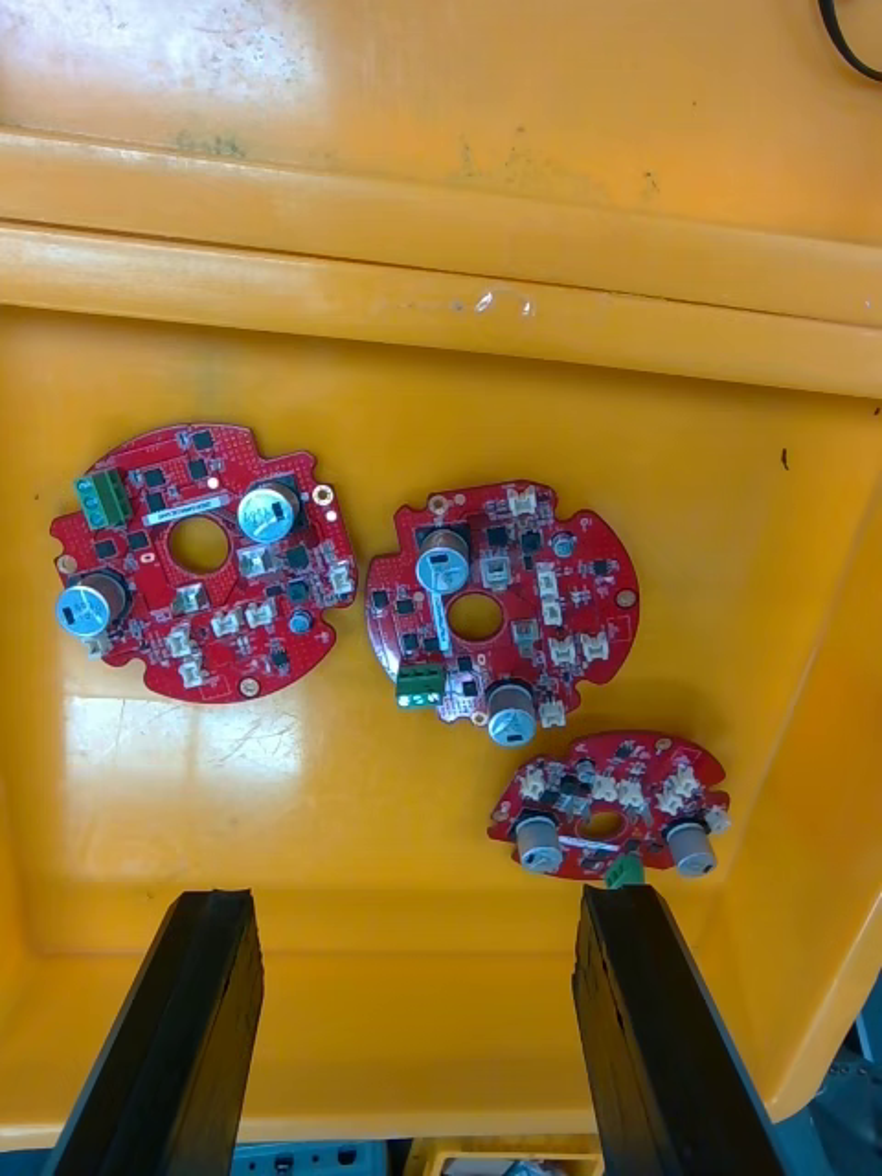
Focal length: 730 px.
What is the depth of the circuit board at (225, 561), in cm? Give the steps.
Actual span ~ 9.3 cm
Edge pixels: (61, 575), (351, 551)
Span in pixels = sqrt((351 - 61)**2 + (575 - 551)**2) = 291 px
Distance from the camera = focal length * actual span / span in pixels = 730 * 9.3 / 291 = 23.3 cm
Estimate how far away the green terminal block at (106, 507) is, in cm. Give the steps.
Actual span ~ 1.6 cm
Edge pixels: (95, 475), (112, 525)
Span in pixels = sqrt((112 - 95)**2 + (525 - 475)**2) = 53 px
Distance from the camera = focal length * actual span / span in pixels = 730 * 1.6 / 53 = 22.0 cm
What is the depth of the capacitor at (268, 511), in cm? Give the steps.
Actual span ~ 1.6 cm
Edge pixels: (248, 491), (289, 531)
Span in pixels = sqrt((289 - 248)**2 + (531 - 491)**2) = 57 px
Distance from the camera = focal length * actual span / span in pixels = 730 * 1.6 / 57 = 20.5 cm
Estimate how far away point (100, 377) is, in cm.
21.1
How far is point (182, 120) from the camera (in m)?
0.19
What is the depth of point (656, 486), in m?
0.24
